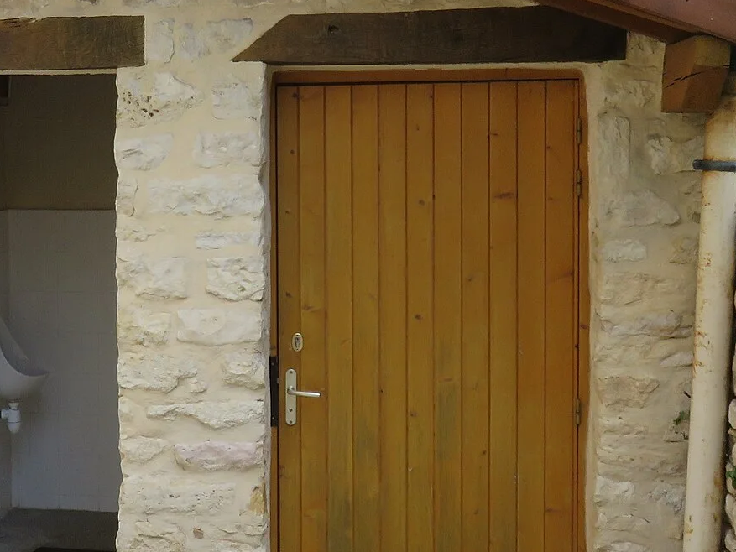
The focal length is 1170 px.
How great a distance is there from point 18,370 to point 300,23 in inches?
115

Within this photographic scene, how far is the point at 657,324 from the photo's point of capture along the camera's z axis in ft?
13.6

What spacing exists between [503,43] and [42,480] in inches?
154

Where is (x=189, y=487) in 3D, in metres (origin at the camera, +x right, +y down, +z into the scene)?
(-0.65, 0.76, 4.22)

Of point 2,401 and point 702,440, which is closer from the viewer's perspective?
point 702,440

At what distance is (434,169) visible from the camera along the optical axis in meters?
4.37

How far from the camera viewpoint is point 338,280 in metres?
4.41

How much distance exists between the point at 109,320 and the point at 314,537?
244cm

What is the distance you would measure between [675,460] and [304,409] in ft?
4.24

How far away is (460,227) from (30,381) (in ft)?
9.10

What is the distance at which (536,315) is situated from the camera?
441cm

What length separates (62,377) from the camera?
649 centimetres

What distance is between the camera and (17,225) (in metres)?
6.44

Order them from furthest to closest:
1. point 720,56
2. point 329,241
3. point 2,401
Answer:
point 2,401 > point 329,241 > point 720,56

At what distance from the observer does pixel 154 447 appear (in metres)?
4.21

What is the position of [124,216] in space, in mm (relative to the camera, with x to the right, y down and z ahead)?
(-875, -215, 4148)

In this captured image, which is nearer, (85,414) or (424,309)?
(424,309)

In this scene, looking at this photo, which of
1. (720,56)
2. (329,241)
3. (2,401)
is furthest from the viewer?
(2,401)

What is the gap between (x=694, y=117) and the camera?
407 centimetres

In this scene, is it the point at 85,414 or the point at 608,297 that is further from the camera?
the point at 85,414

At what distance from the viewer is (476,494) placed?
4.49m

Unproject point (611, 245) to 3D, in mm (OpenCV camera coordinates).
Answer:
(802, -108, 4108)

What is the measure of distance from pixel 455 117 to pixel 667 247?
2.83 feet
